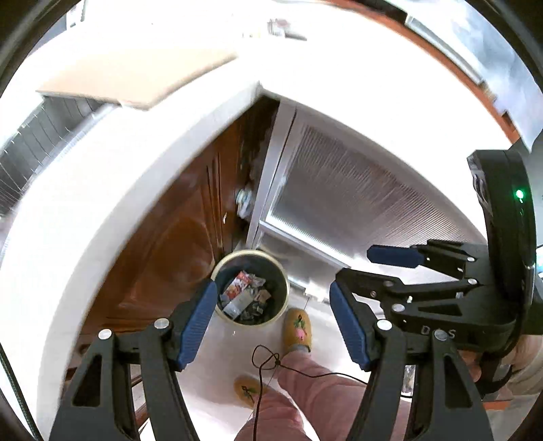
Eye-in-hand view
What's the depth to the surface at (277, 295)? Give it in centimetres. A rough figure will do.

It's about 69 centimetres away.

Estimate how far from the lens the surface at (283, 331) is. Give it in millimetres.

The depth is 777 millimetres.

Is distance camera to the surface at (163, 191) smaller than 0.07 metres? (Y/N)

N.

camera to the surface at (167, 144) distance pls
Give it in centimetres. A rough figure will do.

Maybe 12 centimetres.

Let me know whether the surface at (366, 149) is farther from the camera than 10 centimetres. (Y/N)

Y.

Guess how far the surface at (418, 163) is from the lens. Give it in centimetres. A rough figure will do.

Looks like 18 centimetres.

